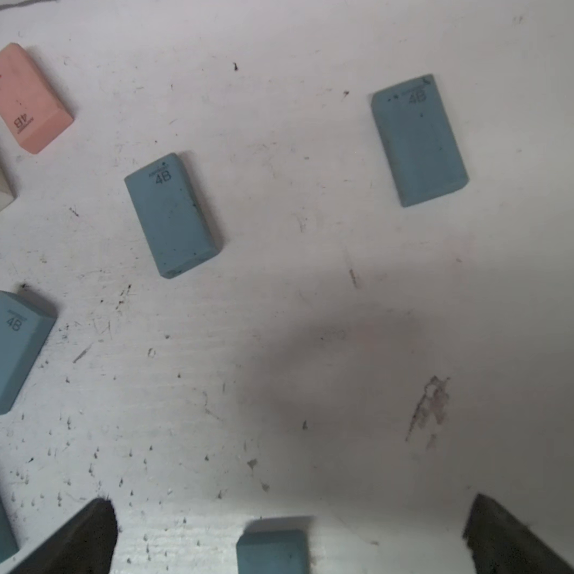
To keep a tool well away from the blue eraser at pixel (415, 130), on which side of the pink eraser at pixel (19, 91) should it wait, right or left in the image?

Left.

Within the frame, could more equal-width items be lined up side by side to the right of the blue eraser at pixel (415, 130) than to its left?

No.

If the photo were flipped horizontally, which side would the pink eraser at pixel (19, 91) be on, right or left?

Right.

